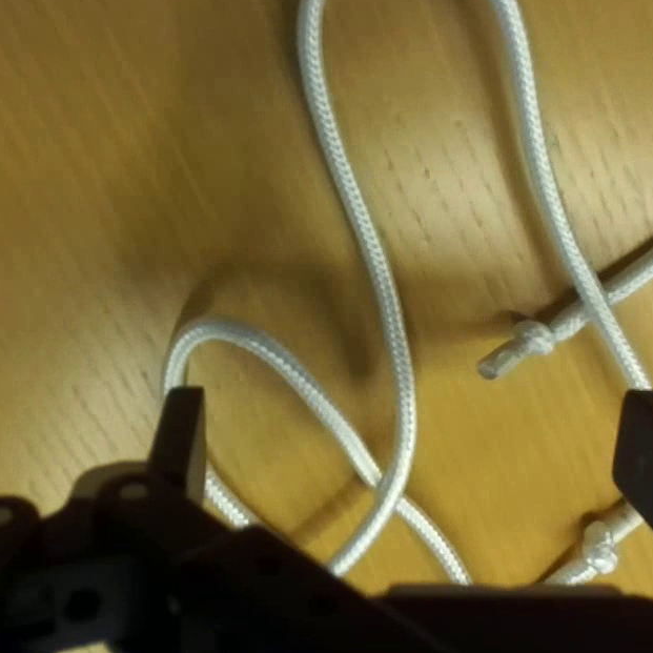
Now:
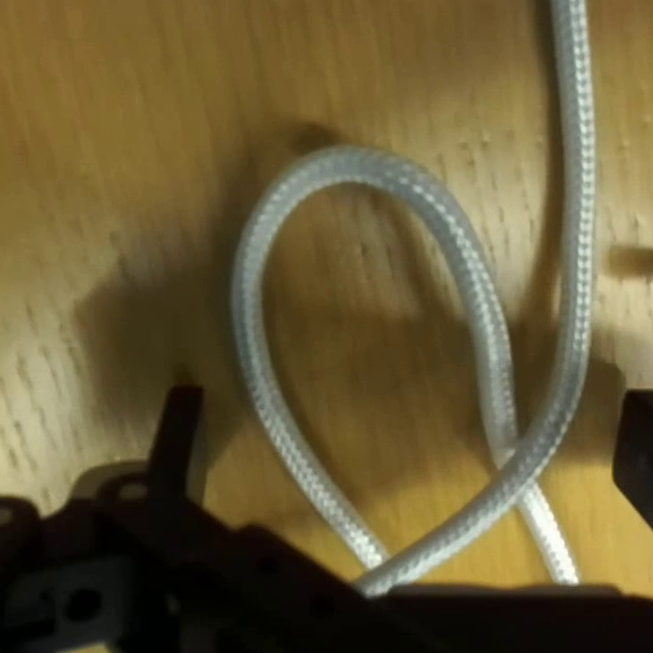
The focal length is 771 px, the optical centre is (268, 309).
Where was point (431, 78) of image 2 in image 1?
[265, 242]
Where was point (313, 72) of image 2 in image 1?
[183, 254]
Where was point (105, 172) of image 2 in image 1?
[58, 348]
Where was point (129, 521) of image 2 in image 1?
on the gripper
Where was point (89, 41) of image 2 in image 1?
[28, 267]
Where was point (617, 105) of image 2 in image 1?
[400, 233]
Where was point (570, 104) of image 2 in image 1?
[362, 243]
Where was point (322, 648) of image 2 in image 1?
on the gripper
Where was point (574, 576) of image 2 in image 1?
[457, 561]
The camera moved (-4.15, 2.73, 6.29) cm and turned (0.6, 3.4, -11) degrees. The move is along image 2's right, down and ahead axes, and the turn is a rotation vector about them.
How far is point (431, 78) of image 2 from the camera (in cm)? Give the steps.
Same point in image 1: (265, 242)
Lens distortion: small
Corrected for the turn = (265, 242) rotated by (-0.6, -3.4, 11) degrees = (232, 246)
Parallax in x = 232 - 431 = -199 px
Pixels from centre = 232 - 268 = -36 px
Depth = (focal length · move right - pixels from centre · move ahead) / parallax = (771 · (-4.15) - (-36) · 6.29) / (-199) = (-3199.65 - (-226.44)) / (-199) = -2973.21 / (-199) = 14.9 cm
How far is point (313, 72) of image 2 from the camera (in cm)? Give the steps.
Same point in image 1: (183, 254)
Lens distortion: small
Corrected for the turn = (183, 254) rotated by (-0.6, -3.4, 11) degrees = (148, 242)
Parallax in y = 242 - 72 = 170 px
Pixels from centre = 242 - 309 = -67 px
Depth = (focal length · move down - pixels from centre · move ahead) / parallax = (771 · 2.73 - (-67) · 6.29) / 170 = (2104.83 - (-421.43)) / 170 = 2526.26 / 170 = 14.9 cm
